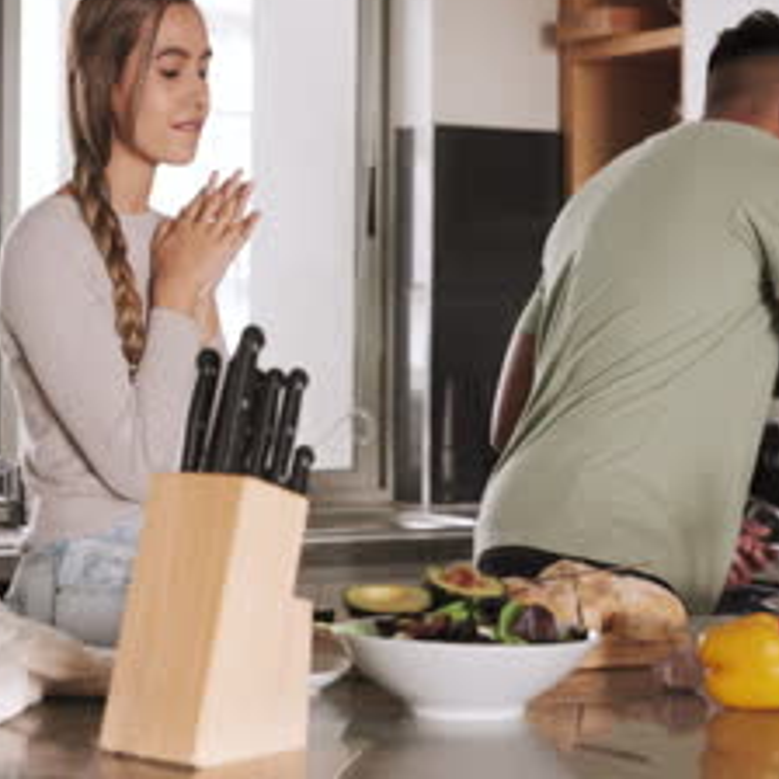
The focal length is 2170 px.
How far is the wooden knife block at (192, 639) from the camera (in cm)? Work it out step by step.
Edges: (205, 474), (205, 770)
Physical size ≈ 20.0 cm
Size in the image = 770 - 474 = 296 px
Depth = focal length * physical size / size in the image = 2170 * 20.0 / 296 = 146.6 cm
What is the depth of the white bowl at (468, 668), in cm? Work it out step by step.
Edges: (340, 637), (592, 648)
Physical size ≈ 18.9 cm
Size in the image = sqrt((592 - 340)^2 + (648 - 637)^2) = 252 px
Depth = focal length * physical size / size in the image = 2170 * 18.9 / 252 = 162.8 cm
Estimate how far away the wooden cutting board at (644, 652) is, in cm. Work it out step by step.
Edges: (587, 654), (693, 652)
Physical size ≈ 9.3 cm
Size in the image = sqrt((693 - 587)^2 + (654 - 652)^2) = 106 px
Depth = focal length * physical size / size in the image = 2170 * 9.3 / 106 = 190.4 cm
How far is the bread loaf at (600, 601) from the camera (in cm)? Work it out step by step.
Edges: (509, 579), (689, 624)
Physical size ≈ 16.3 cm
Size in the image = sqrt((689 - 509)^2 + (624 - 579)^2) = 186 px
Depth = focal length * physical size / size in the image = 2170 * 16.3 / 186 = 190.2 cm
